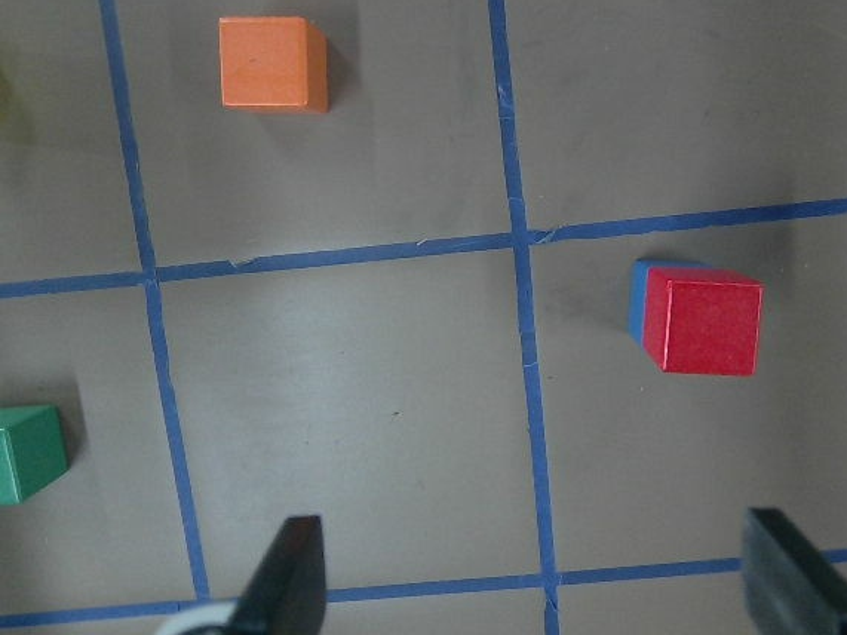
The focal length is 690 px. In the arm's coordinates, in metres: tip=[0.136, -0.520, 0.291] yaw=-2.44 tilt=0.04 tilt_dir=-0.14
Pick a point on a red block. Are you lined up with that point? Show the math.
Red block: at (703, 312)
Spot straight below the gripper: (509, 330)
Error right in the image ≈ 0.097 m
Error up in the image ≈ 0.023 m
Image right, in the arm's axes = (cos(yaw), sin(yaw)) = (cos(-2.44), sin(-2.44)) = (-0.764, -0.645)
Image up, in the arm's axes = (-sin(yaw), cos(yaw)) = (0.645, -0.764)
Move = error right × image right + error up × image up = 0.097 × (-0.764, -0.645) + 0.023 × (0.645, -0.764) = (-0.059, -0.080) m
Target = tip + move = (0.136, -0.520) + (-0.059, -0.080) = (0.077, -0.600) m
Length of the move = √((-0.059)² + (-0.080)²) = 0.099 m
Lined up (within 0.02 m)? 0.099 ≥ 0.02, so no
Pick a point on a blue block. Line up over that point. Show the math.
Blue block: at (641, 267)
Spot straight below the gripper: (509, 330)
Error right in the image ≈ 0.081 m
Error up in the image ≈ 0.040 m
Image right, in the arm's axes = (cos(yaw), sin(yaw)) = (cos(-2.44), sin(-2.44)) = (-0.764, -0.645)
Image up, in the arm's axes = (-sin(yaw), cos(yaw)) = (0.645, -0.764)
Move = error right × image right + error up × image up = 0.081 × (-0.764, -0.645) + 0.040 × (0.645, -0.764) = (-0.036, -0.083) m
Target = tip + move = (0.136, -0.520) + (-0.036, -0.083) = (0.100, -0.603) m
Length of the move = √((-0.036)² + (-0.083)²) = 0.090 m
Lined up before moving (within 0.02 m)? 0.090 ≥ 0.02, so no
